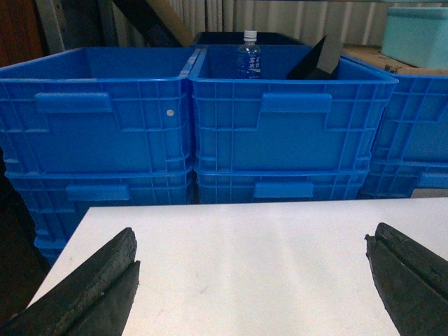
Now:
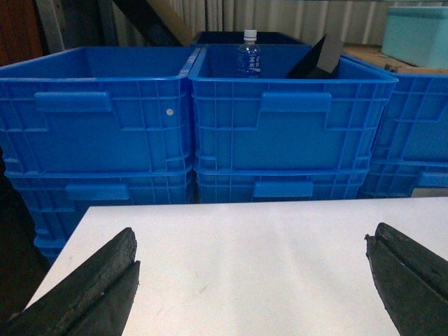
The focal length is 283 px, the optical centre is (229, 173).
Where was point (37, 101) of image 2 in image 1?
[37, 101]
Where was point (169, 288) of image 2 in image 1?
[170, 289]
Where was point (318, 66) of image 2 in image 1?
[318, 66]
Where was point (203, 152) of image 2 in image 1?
[203, 152]
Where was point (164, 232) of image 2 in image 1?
[164, 232]
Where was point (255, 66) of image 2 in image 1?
[255, 66]
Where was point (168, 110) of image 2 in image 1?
[168, 111]
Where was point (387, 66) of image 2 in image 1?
[387, 66]
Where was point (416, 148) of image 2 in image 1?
[416, 148]
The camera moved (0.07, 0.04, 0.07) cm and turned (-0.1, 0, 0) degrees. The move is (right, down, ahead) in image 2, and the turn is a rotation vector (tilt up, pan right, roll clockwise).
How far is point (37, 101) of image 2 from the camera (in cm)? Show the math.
In image 1: (37, 101)
Lens distortion: small
With the camera's turn undone = (37, 101) rotated by (0.1, 0, 0) degrees = (37, 100)
Disparity in y = 100 − 101 = -1 px, too small to triangulate
Depth ≈ 39.5 cm
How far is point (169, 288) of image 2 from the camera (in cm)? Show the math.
In image 1: (170, 289)
Lens distortion: small
With the camera's turn undone = (170, 289) rotated by (0.1, 0, 0) degrees = (170, 288)
Disparity in x = 170 − 169 = 1 px, too small to triangulate
Depth ≈ 34.6 cm
